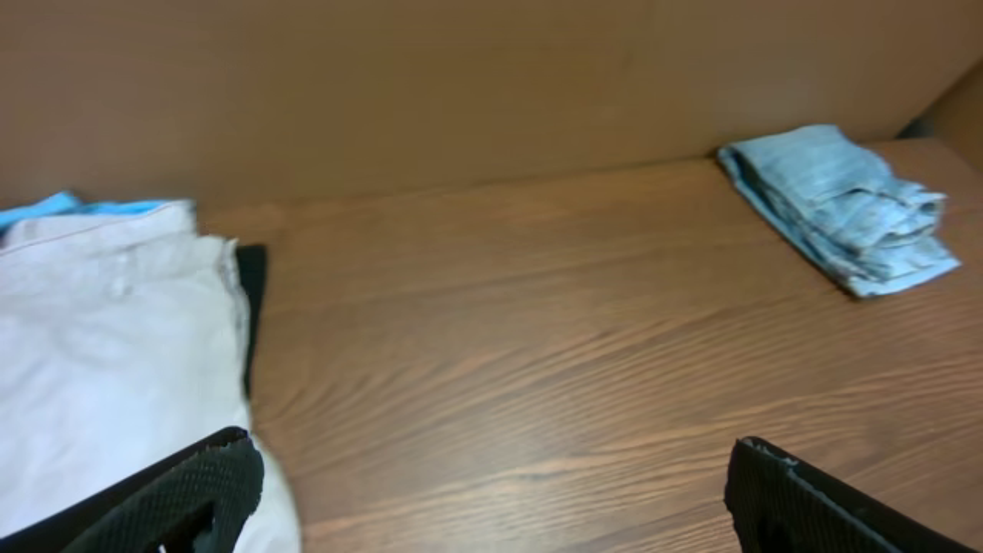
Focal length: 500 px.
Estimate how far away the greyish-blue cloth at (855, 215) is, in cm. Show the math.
True size ≈ 31.5 cm
Edges: (745, 142), (942, 273)
Apparent size = √((942 - 745)² + (273 - 142)²) = 237 px
Distance = focal length × true size / apparent size = 500 × 31.5 / 237 = 66.5 cm
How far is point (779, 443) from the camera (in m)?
0.508
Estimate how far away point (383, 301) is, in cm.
54.8
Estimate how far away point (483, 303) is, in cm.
56.3
